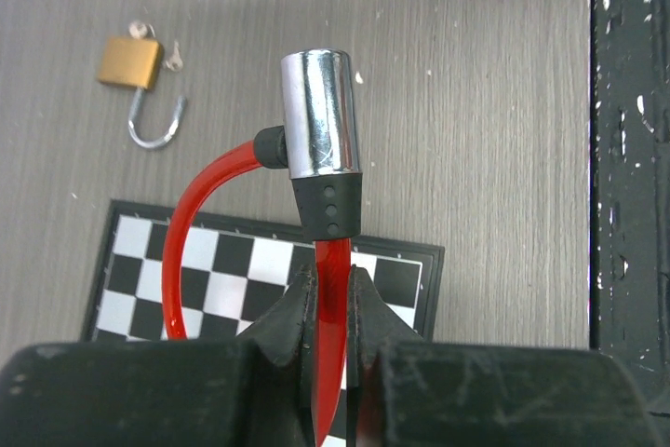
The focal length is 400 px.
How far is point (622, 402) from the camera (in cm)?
3.1
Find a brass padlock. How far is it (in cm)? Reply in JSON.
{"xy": [133, 55], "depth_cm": 41.3}
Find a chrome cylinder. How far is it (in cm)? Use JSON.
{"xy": [319, 126], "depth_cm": 12.3}
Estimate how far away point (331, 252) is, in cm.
13.4
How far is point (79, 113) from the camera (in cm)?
43.9
